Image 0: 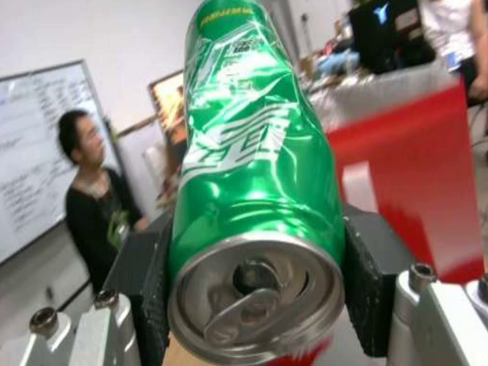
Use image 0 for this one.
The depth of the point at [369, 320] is 0.09 meters.
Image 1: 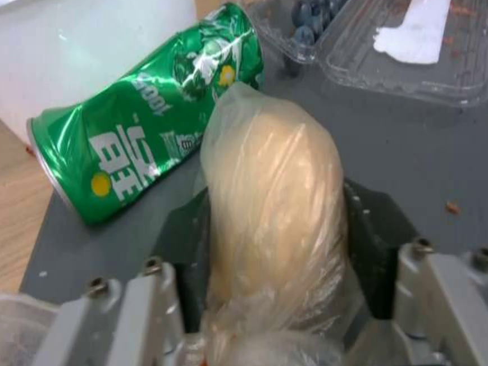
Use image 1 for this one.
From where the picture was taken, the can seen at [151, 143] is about 0.17 meters away.
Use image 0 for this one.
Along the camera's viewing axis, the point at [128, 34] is 3.34 meters out.
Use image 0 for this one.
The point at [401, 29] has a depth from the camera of 1.71 meters.
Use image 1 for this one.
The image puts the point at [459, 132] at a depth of 0.16 meters.
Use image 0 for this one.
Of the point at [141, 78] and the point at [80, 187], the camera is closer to the point at [80, 187].
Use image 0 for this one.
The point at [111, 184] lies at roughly 1.84 meters from the camera.
